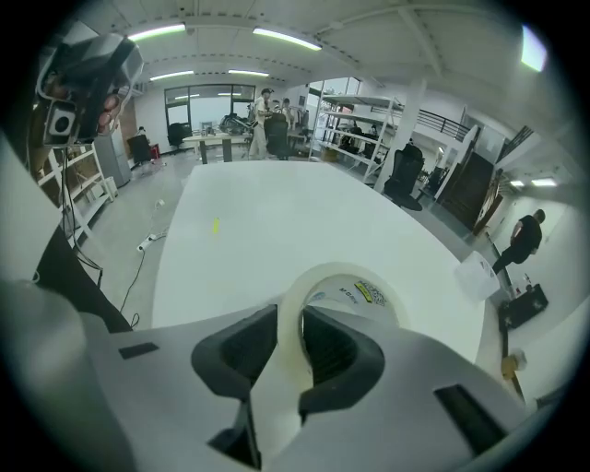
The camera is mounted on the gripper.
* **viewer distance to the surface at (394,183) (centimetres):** 162.2
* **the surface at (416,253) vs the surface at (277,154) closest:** surface at (416,253)
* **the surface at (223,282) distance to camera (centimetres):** 14.8
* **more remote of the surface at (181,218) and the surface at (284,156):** surface at (284,156)
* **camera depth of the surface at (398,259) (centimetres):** 21.6
